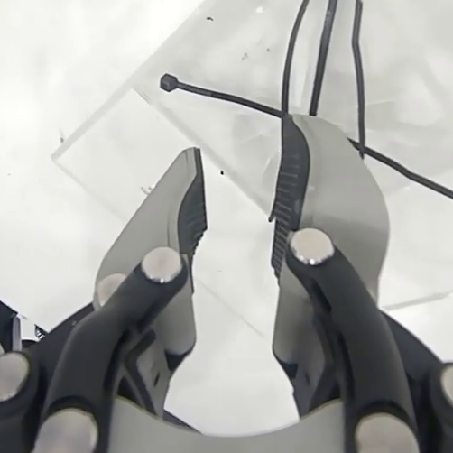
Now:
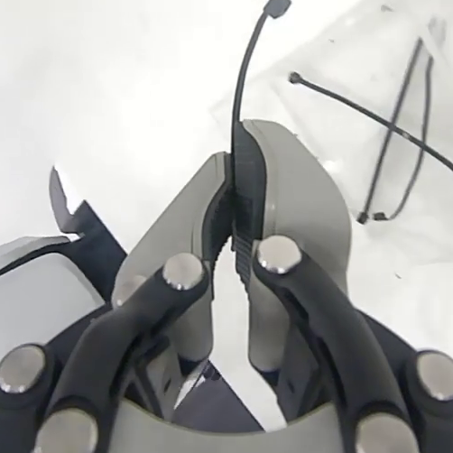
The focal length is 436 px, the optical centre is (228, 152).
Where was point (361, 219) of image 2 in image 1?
hidden
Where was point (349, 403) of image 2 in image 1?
on the gripper
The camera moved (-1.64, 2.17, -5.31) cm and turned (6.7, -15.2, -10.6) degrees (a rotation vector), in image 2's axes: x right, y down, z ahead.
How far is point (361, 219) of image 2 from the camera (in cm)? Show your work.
Match in image 1: hidden, so can't triangulate
Depth ≈ 20.8 cm
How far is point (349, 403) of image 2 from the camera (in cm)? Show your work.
Match in image 1: it moves with the camera, so can't triangulate
Depth ≈ 6.2 cm
